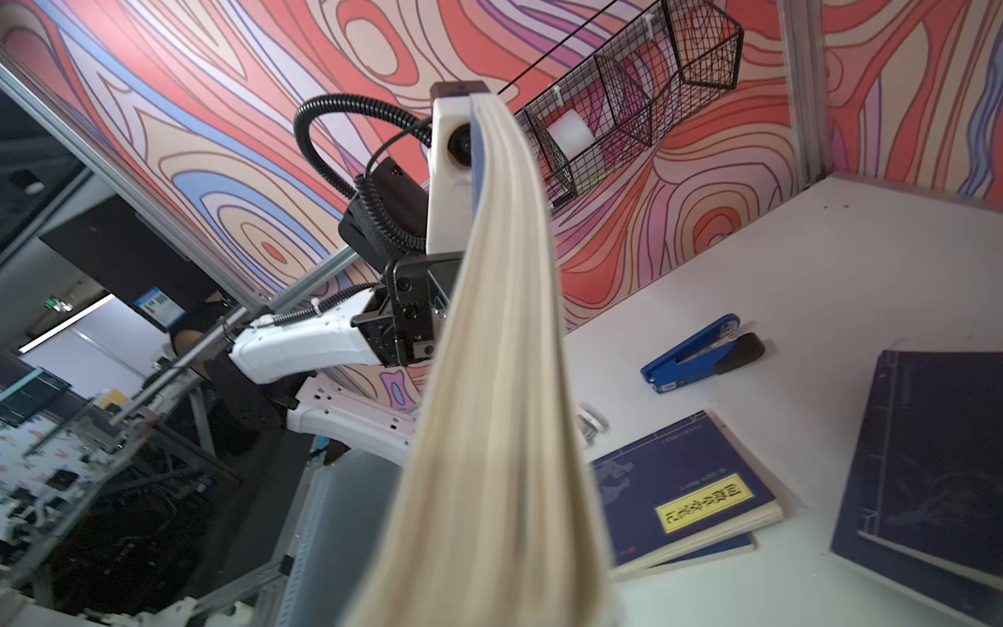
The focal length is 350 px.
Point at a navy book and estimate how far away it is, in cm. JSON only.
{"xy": [684, 495], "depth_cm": 40.8}
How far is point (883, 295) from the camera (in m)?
0.449
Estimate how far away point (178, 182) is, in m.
0.589
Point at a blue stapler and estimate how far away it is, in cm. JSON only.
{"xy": [715, 351], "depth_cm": 49.7}
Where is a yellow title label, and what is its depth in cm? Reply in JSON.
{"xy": [726, 492], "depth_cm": 38.4}
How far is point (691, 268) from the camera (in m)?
0.669
